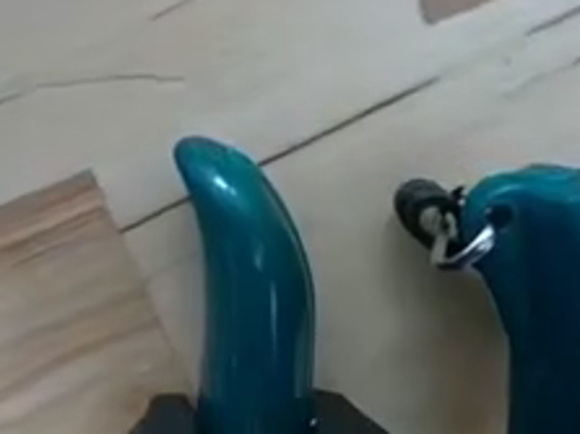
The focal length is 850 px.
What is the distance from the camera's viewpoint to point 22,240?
81mm

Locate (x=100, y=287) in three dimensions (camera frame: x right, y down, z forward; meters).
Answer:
(-0.019, 0.007, 0.084)

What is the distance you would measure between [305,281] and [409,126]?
0.018 m

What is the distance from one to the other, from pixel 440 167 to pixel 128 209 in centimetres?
3.0

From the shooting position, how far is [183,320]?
0.087 m

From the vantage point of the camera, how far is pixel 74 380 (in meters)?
0.086

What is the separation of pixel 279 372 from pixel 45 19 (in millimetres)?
41

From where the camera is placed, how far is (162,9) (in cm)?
7.7

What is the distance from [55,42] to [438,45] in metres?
0.035

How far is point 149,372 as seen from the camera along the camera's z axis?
0.088 m

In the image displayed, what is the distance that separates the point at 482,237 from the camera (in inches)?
3.49

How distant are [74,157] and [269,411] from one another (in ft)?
0.109

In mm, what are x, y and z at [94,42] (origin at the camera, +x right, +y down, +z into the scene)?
(-18, -16, 76)

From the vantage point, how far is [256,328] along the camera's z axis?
8.6cm

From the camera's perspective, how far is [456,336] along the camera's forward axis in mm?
92

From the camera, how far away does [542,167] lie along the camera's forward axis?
87 mm

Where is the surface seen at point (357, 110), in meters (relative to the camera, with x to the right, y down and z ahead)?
(0.006, -0.010, 0.082)
